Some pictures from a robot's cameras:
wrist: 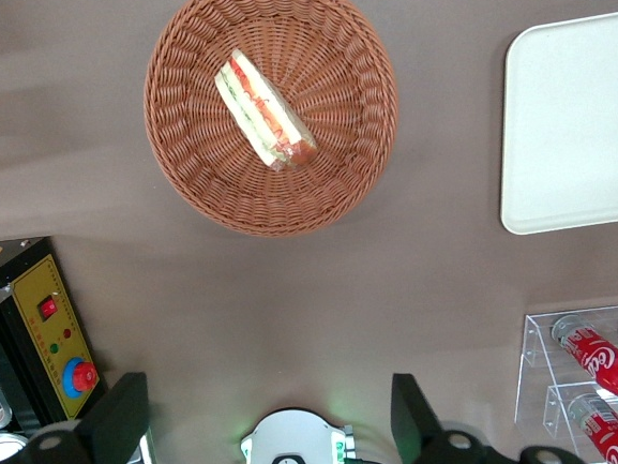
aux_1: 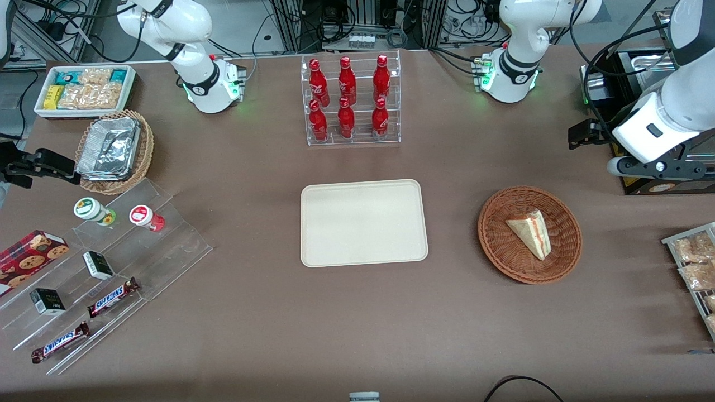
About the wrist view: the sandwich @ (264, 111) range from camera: 439 millimeters
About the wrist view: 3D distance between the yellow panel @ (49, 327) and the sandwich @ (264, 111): 422 millimeters
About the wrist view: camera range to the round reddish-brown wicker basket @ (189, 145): 531 millimeters
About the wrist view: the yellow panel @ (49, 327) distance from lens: 561 millimeters
